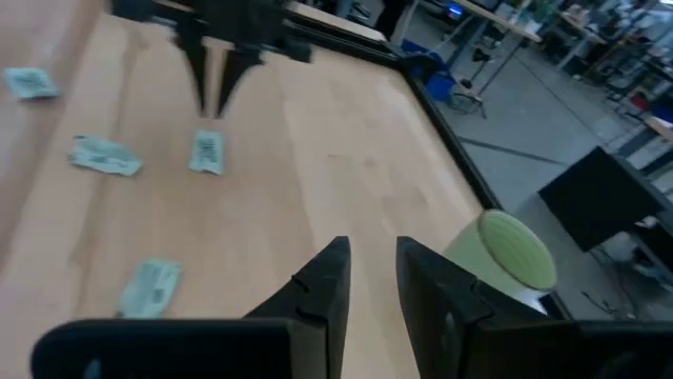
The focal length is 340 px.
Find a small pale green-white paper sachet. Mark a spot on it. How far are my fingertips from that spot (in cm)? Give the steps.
Where the fingertips would meet: pixel (371, 249), depth ≈ 10.9 cm
Small pale green-white paper sachet: pixel (208, 140), depth ≈ 37.6 cm
Ahead = object depth - fingertip depth = 37.6 - 10.9 = 26.7 cm
Right of the fingertips ≈ -15.4 cm
Down from the fingertips ≈ -7.5 cm
Total distance = √(ahead² + right² + down²) = √(26.7² + (-15.4)² + (-7.5)²) = 31.7 cm
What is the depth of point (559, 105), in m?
4.420
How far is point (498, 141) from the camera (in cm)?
284.8
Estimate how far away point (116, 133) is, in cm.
33.0
